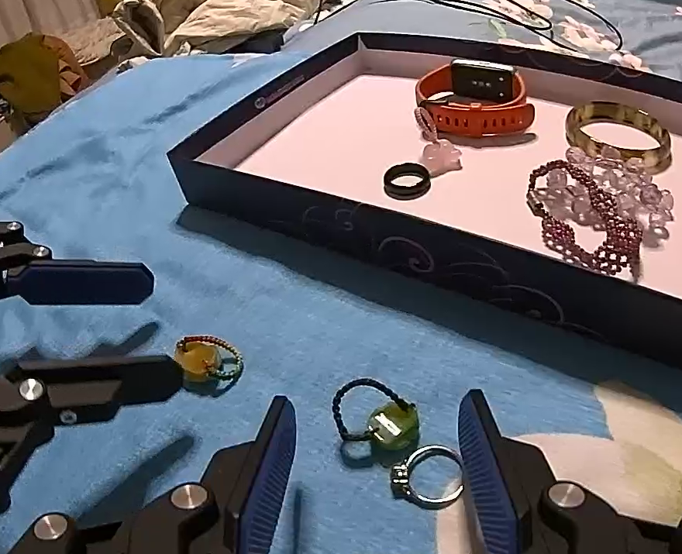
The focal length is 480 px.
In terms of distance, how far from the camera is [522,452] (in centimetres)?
8.9

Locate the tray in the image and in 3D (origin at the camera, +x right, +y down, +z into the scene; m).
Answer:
(453, 256), at (0.039, -0.007, 0.162)

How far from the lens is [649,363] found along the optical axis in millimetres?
135

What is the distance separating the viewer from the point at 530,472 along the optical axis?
3.26 inches

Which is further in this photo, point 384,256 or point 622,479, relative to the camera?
point 384,256

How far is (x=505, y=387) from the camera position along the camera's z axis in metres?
0.14

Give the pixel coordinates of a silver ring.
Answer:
(425, 479)

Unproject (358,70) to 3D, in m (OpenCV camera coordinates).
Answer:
(0.011, -0.157, 0.340)

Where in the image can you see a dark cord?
(391, 424)

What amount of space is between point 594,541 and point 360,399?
3.84 inches

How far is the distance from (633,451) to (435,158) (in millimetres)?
162

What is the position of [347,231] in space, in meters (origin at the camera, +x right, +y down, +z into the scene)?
(0.003, -0.018, 0.188)

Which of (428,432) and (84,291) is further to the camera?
(84,291)

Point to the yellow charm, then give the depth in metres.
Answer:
(205, 359), 0.165 metres

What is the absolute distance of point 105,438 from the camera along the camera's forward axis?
0.16m

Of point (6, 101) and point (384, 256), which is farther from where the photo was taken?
point (6, 101)

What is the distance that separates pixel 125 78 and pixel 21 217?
10.23 inches

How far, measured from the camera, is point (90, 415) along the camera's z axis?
121 mm

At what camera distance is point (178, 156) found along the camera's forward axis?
22.9 centimetres

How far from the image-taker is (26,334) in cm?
20.6

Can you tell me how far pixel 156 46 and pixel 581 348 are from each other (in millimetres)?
845
